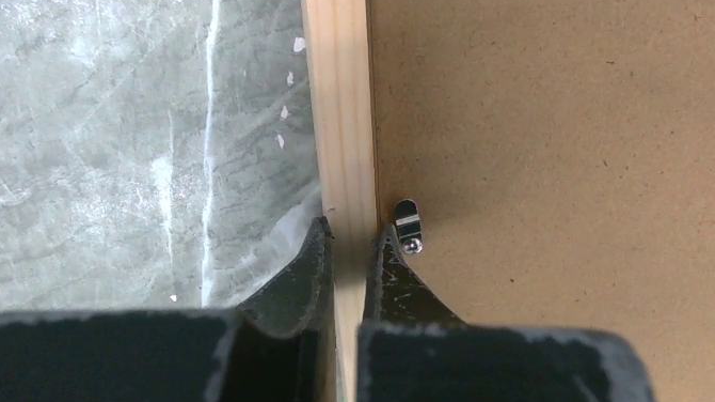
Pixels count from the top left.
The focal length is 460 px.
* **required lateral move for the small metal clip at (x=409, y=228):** Right
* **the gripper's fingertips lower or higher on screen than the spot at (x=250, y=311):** Higher
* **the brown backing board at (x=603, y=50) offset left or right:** 7.7 centimetres to the right
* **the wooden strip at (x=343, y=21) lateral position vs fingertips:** 0.3 centimetres to the left
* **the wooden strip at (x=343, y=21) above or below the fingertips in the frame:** Above
